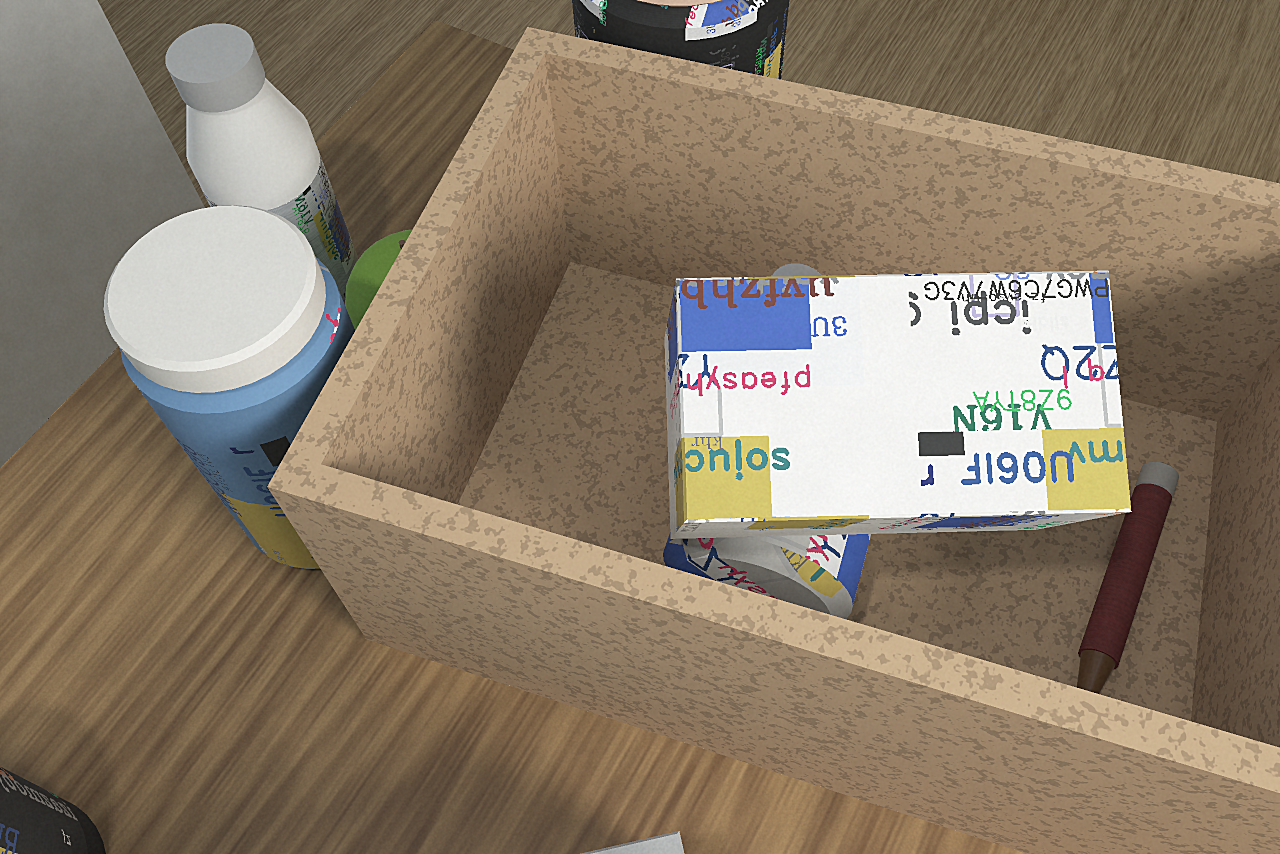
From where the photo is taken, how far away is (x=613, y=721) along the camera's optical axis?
15.84 inches

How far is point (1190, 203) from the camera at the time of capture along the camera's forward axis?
0.370 m

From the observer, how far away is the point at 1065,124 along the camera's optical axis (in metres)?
1.620

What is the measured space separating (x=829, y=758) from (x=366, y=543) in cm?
15.9

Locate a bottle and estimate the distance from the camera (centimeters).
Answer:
(255, 141), 40.4 centimeters

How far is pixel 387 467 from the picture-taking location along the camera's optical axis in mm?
368

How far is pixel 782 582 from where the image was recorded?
0.367 metres

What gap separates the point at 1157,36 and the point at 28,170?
5.151 ft

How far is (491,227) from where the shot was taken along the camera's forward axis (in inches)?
15.81

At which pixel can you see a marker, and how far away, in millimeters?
[1126,575], 408 millimeters

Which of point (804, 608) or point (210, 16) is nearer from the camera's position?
point (804, 608)

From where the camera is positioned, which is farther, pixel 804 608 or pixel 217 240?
pixel 217 240

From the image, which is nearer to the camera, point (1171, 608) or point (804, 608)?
point (804, 608)

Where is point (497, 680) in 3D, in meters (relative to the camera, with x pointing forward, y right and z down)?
(0.409, -0.051, 0.092)

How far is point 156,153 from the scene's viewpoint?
2.943 ft

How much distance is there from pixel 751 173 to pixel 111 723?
0.307 metres

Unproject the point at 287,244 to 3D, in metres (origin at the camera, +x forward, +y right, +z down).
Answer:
(0.340, -0.106, -0.055)

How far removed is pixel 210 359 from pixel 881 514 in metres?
0.190

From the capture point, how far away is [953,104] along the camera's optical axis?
1647mm
